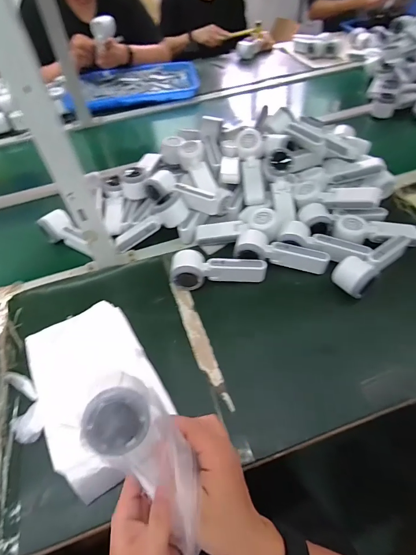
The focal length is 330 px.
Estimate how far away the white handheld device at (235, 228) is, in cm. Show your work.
Endpoints: (196, 229), (279, 222)
True span ≈ 16.7 cm
Apparent span = √((279 − 196)² + (229 − 222)²) = 83 px
Depth = focal length × true span / apparent span = 330 × 16.7 / 83 = 66.4 cm
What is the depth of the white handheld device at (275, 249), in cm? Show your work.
Endpoints: (236, 240), (329, 261)
True span ≈ 18.1 cm
Apparent span = √((329 − 236)² + (261 − 240)²) = 95 px
Depth = focal length × true span / apparent span = 330 × 18.1 / 95 = 62.9 cm
